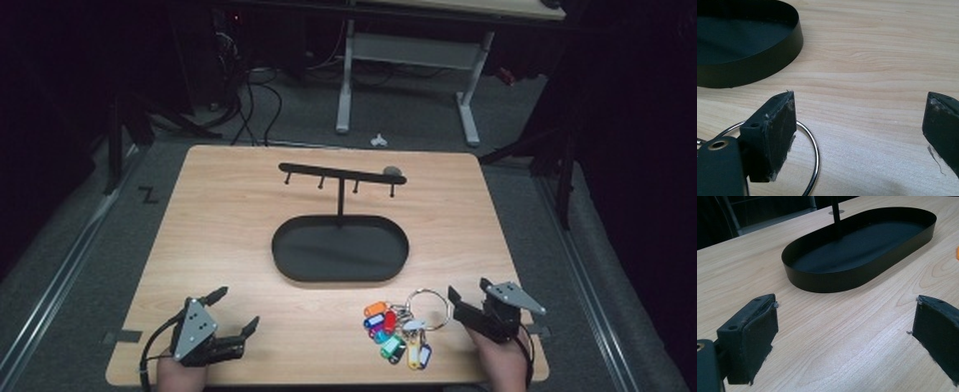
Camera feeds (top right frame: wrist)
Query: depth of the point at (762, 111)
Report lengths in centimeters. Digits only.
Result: 7.8
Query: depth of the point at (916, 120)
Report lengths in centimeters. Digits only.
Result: 14.9
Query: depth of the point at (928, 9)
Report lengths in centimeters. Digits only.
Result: 29.0
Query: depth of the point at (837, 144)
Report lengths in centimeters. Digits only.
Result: 14.2
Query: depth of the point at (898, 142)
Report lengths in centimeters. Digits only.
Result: 13.8
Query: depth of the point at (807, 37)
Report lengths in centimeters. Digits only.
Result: 25.7
